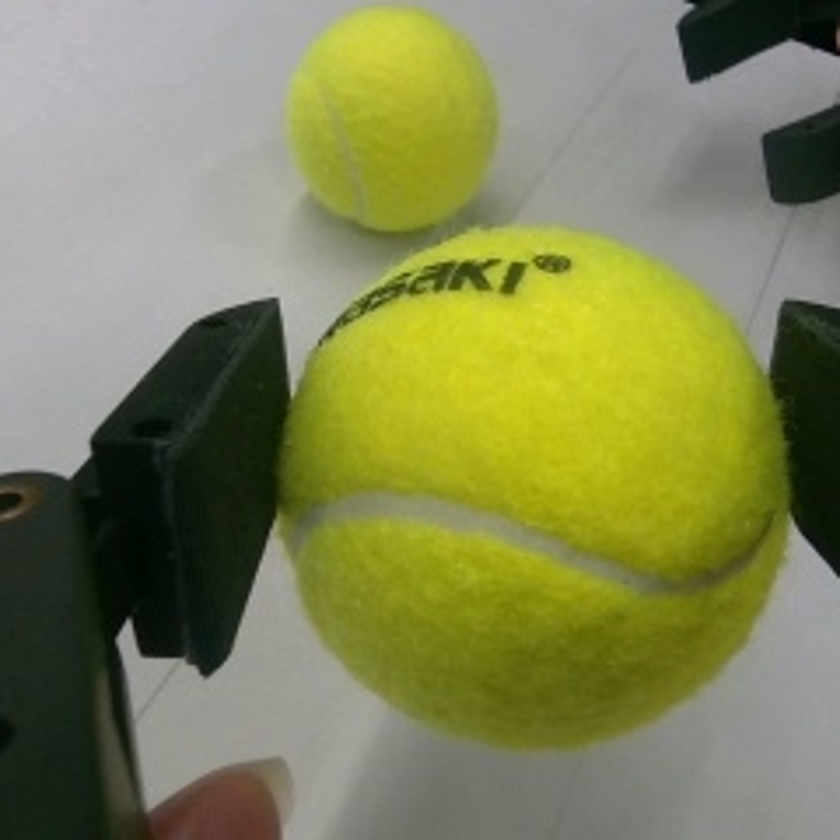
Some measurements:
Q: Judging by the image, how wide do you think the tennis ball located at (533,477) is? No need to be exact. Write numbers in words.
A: six centimetres
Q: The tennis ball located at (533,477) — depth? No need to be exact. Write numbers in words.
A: eight centimetres
